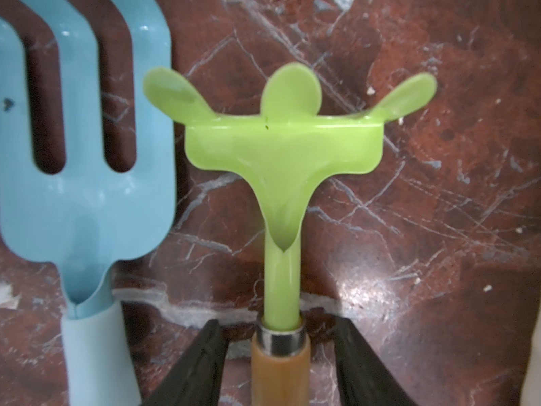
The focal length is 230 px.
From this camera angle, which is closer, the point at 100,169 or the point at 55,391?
the point at 100,169

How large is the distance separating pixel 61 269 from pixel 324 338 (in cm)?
10.5

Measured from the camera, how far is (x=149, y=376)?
0.341 feet

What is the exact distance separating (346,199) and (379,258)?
0.027 m

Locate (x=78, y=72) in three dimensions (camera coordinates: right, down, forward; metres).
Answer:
(-0.067, -0.043, 0.082)

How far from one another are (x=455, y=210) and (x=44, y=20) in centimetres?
16.7

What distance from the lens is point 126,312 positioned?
0.326 ft

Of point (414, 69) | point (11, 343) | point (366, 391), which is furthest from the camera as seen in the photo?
point (11, 343)

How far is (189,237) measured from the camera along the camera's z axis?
9.4 cm

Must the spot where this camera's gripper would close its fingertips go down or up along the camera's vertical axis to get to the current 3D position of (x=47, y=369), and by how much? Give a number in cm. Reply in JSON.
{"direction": "down", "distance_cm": 1.9}

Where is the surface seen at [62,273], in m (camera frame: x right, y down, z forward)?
(-0.074, 0.023, 0.084)

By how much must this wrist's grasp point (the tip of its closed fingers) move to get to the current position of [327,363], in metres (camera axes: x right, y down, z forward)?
(0.022, 0.017, 0.005)

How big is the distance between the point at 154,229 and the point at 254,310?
0.051 m

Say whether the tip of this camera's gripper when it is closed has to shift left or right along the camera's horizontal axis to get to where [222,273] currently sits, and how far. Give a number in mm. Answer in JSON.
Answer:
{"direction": "left", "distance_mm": 23}

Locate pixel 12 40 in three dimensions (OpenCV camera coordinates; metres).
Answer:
(-0.089, -0.052, 0.081)

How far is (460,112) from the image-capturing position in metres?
0.083

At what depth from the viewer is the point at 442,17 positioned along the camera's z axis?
0.078m

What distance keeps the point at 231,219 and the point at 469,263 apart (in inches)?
3.93

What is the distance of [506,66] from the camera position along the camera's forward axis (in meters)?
0.080

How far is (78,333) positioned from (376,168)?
12.0cm

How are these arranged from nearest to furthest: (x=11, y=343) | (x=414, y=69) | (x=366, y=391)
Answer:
(x=366, y=391)
(x=414, y=69)
(x=11, y=343)

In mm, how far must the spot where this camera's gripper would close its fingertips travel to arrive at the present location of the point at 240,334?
17

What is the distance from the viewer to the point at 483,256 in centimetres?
9.1

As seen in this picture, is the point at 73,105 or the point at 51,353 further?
the point at 51,353

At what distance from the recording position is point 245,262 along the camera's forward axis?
0.094 metres

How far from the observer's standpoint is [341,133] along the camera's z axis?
74mm
